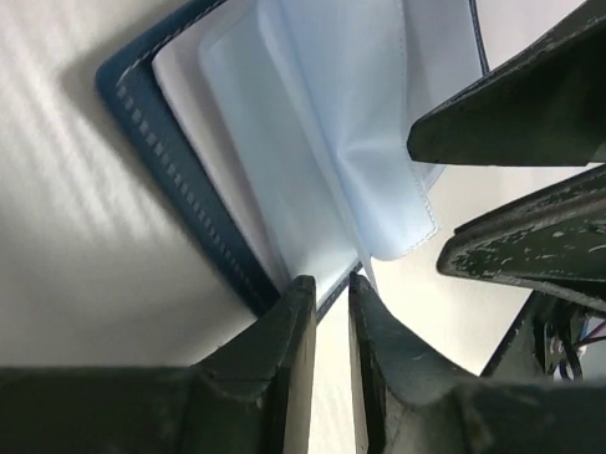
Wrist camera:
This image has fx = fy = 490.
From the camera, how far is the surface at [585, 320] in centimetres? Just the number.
40.8

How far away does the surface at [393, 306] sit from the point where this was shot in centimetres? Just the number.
20.5

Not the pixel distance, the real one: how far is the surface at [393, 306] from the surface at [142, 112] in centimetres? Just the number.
13.6

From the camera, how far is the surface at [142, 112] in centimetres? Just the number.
10.6

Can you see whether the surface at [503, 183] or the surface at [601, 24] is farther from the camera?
surface at [503, 183]

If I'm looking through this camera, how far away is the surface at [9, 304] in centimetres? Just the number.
9.6

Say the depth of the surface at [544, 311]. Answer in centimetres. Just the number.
35.6

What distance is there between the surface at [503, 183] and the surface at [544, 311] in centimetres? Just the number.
14.1

